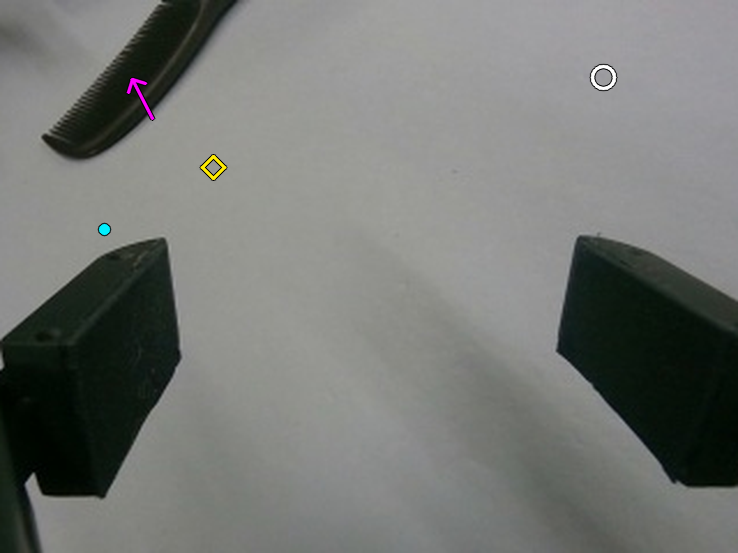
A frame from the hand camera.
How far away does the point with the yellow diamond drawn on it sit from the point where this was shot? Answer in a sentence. Relative to the camera, the point with the yellow diamond drawn on it sits at a depth of 208 mm.
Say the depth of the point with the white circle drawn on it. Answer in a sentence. Measured from the camera, the point with the white circle drawn on it is 185 mm away.
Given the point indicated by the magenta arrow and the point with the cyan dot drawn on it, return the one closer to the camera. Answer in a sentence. Of the point indicated by the magenta arrow and the point with the cyan dot drawn on it, the lower depth value goes to the point with the cyan dot drawn on it.
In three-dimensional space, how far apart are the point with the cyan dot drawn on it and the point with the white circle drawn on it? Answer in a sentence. The point with the cyan dot drawn on it and the point with the white circle drawn on it sit about 203 mm from each other.
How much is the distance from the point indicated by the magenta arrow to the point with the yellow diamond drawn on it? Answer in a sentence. Measured point to point, the point indicated by the magenta arrow and the point with the yellow diamond drawn on it are 83 mm apart.
